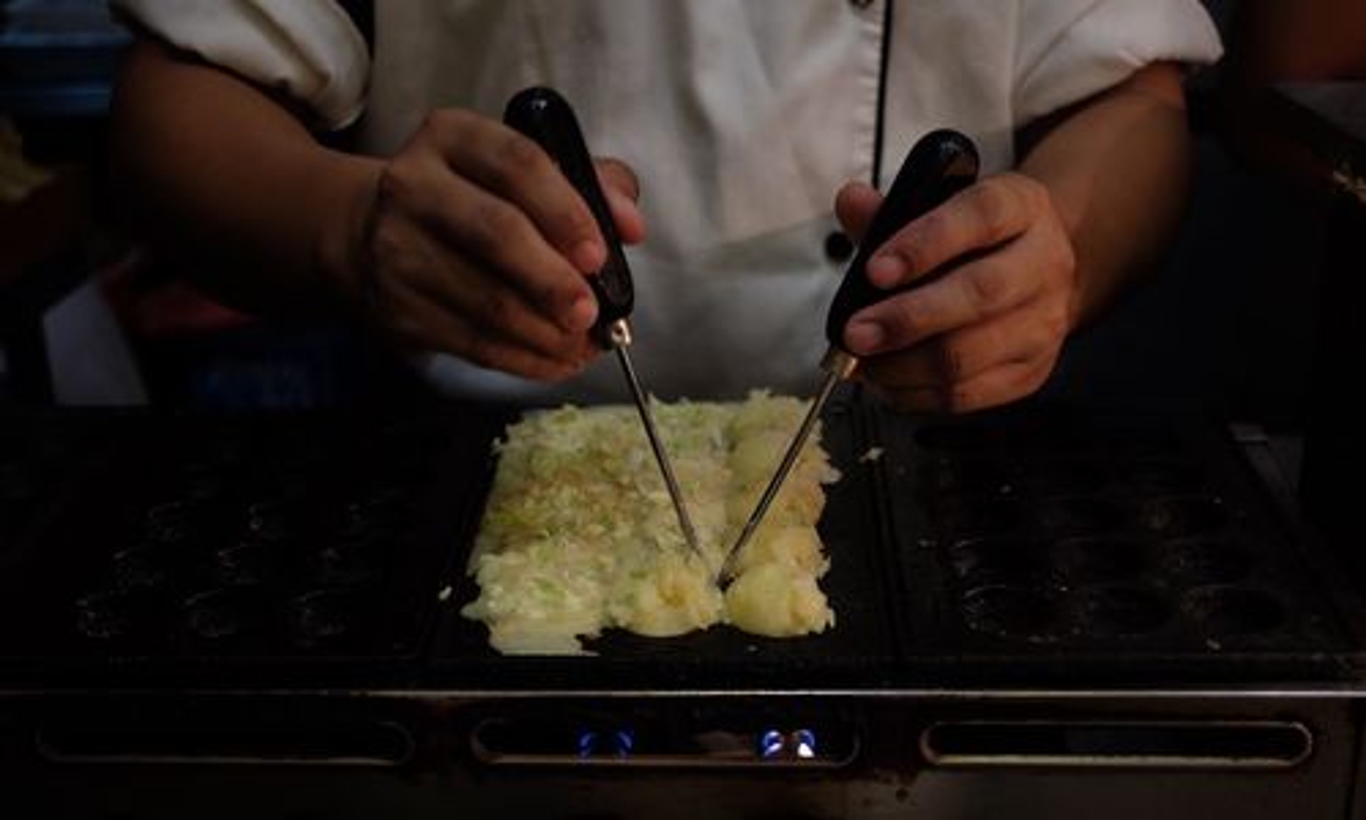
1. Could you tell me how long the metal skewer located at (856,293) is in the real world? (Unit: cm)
19.1 cm.
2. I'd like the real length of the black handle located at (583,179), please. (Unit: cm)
10.3 cm.
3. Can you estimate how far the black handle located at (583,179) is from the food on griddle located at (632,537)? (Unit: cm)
14.9 cm.
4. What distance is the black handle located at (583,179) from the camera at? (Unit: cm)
88.5 cm.
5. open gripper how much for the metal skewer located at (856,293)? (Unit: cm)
2.1 cm.
